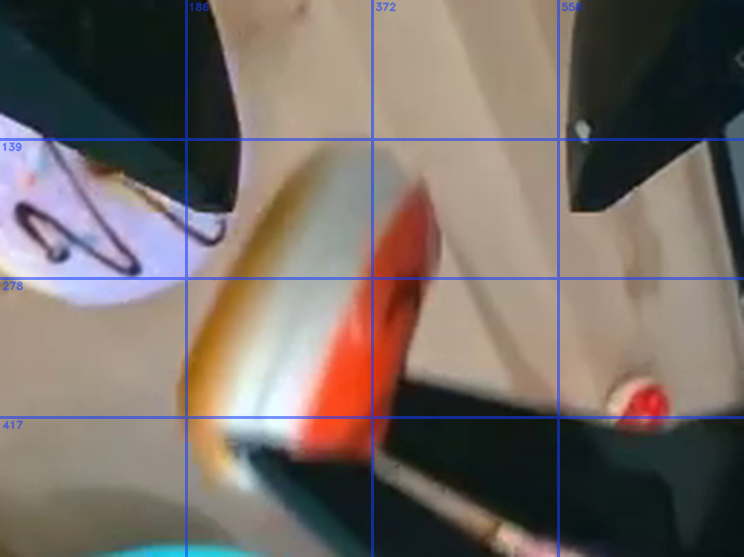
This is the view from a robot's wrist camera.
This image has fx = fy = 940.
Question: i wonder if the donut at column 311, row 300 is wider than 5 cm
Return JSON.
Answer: {"answer": false}

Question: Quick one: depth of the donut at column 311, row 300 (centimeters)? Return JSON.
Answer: {"answer_cm": 10.5}

